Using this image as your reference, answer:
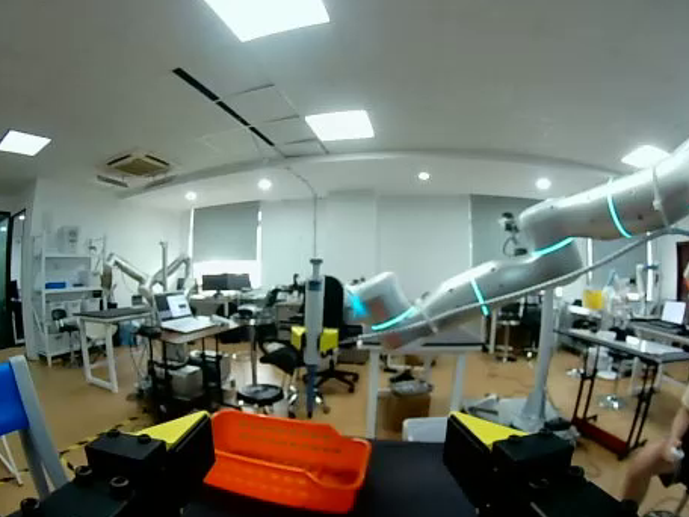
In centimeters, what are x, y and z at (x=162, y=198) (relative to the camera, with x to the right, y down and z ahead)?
(-322.8, -116.6, 504.5)

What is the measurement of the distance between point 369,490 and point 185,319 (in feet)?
6.898

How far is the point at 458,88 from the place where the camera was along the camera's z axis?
7.401ft

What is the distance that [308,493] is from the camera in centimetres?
36.3

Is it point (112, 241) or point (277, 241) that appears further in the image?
point (277, 241)

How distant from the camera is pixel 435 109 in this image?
267.2 centimetres

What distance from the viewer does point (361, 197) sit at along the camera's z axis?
5.348 metres

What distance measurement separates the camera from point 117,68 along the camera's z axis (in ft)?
5.159

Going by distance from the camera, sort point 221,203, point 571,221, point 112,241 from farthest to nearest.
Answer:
point 221,203 → point 112,241 → point 571,221

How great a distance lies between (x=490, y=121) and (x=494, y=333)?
3040 millimetres

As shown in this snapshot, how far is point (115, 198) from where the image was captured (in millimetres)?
4363

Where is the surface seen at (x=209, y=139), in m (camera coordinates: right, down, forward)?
(-1.467, -1.363, 3.181)

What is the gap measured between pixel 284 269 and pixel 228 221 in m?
1.522

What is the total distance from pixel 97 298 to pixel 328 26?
4.738 metres

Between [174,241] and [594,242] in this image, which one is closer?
[594,242]

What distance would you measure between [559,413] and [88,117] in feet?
16.414

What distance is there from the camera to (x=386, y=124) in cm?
307.4

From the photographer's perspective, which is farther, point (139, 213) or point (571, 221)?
point (139, 213)

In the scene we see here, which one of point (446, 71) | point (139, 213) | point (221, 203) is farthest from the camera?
point (221, 203)

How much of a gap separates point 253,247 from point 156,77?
4.115m

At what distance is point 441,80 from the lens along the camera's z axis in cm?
217.2

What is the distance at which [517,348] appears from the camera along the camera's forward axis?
418.8cm

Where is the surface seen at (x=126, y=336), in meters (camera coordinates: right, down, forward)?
(-3.397, 1.117, 4.048)
